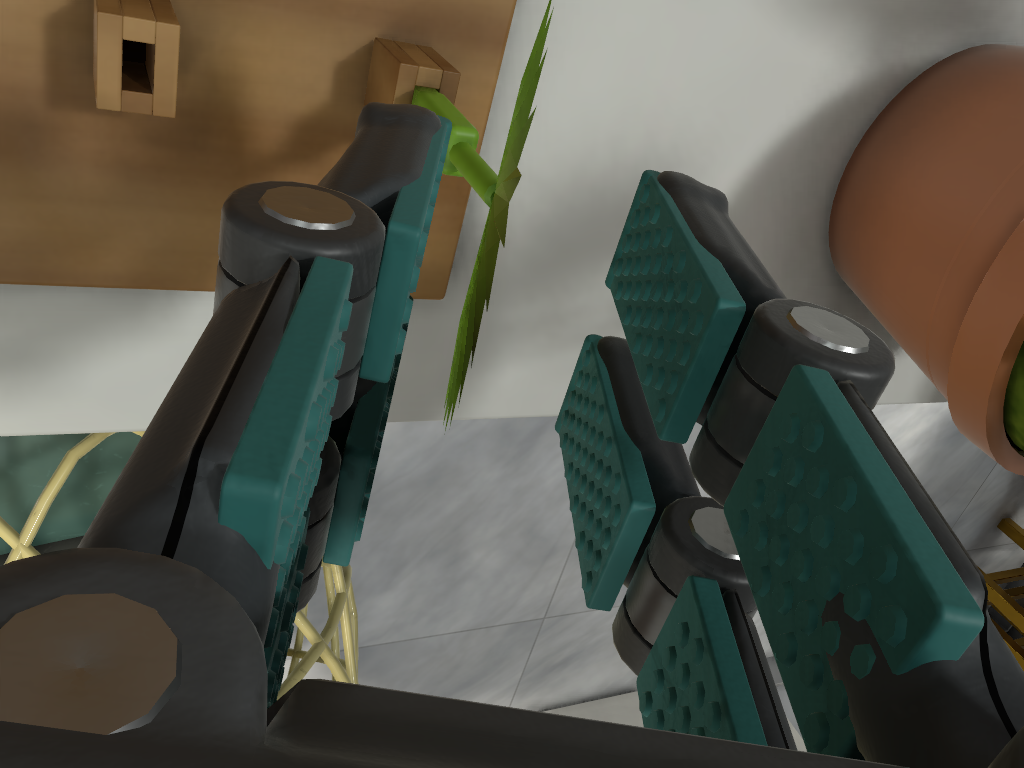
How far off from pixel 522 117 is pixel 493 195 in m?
0.031

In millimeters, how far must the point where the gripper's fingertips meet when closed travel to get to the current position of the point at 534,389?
215

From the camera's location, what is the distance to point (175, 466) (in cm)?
5.5

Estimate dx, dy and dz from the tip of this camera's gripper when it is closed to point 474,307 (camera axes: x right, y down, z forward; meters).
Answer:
(-0.007, -0.008, 0.032)

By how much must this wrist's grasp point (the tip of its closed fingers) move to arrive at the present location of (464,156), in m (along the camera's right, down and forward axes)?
(-0.010, -0.044, 0.063)

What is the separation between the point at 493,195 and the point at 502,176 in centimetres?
1.3

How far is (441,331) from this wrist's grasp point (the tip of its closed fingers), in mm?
182

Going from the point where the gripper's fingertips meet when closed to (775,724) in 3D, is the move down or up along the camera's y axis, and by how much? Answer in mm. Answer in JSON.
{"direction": "down", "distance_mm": 41}

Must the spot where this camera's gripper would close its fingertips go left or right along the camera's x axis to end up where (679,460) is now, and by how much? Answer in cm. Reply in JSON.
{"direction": "right", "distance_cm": 2.4}

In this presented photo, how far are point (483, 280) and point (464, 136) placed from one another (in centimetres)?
5.6

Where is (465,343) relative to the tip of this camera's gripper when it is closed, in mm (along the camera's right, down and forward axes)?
(-9, -1, 36)

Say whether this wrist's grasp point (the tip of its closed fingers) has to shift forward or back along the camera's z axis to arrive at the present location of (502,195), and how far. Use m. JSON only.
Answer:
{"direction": "forward", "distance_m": 0.031}

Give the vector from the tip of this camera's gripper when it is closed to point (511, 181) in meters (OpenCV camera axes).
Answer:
(0.000, -0.026, 0.010)

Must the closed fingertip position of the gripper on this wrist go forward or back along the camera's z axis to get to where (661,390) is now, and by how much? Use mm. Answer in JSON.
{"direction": "back", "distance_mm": 21}

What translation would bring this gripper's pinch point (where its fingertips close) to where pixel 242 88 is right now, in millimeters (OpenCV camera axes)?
(-71, -71, 97)

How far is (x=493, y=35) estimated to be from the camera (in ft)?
0.800

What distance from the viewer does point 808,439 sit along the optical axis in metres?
0.079

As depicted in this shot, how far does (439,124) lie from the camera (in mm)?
123

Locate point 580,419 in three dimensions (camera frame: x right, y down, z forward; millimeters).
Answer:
(11, 6, 143)

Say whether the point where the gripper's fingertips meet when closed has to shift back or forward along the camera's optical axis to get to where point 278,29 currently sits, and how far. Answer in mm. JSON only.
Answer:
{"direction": "forward", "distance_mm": 92}
